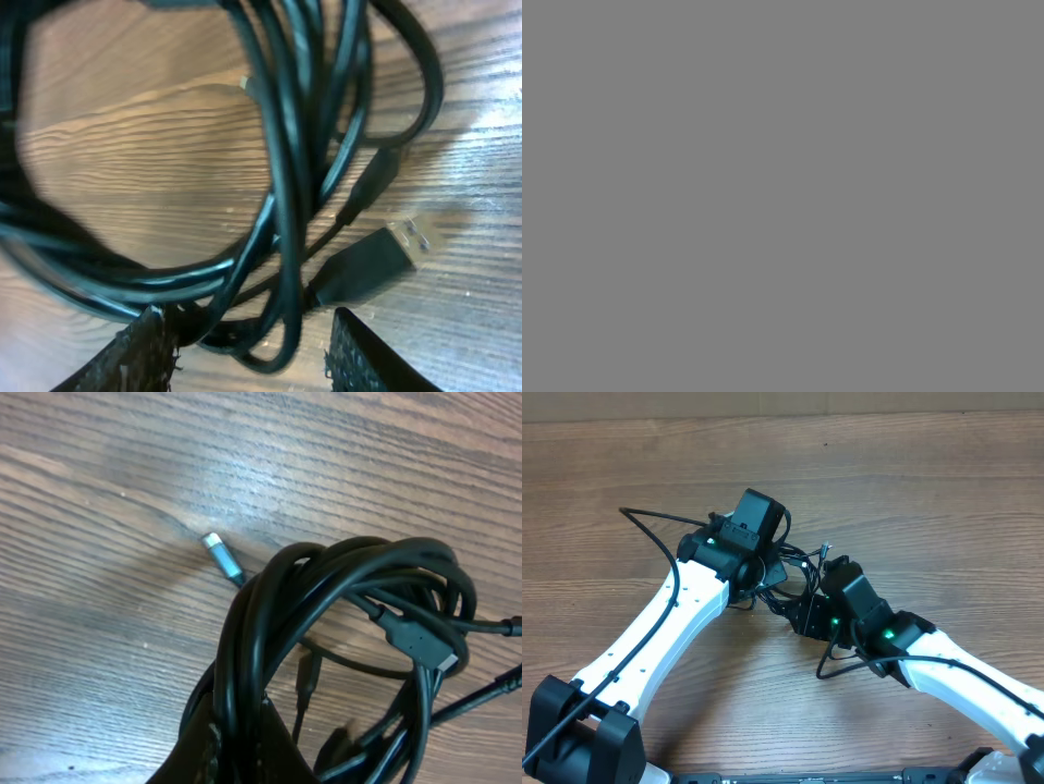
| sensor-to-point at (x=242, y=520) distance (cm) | 21 |
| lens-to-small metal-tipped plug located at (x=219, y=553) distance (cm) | 21 |
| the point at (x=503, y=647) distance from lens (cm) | 28 |
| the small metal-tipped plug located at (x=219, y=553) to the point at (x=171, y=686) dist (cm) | 9 |
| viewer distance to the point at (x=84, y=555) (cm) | 19 |
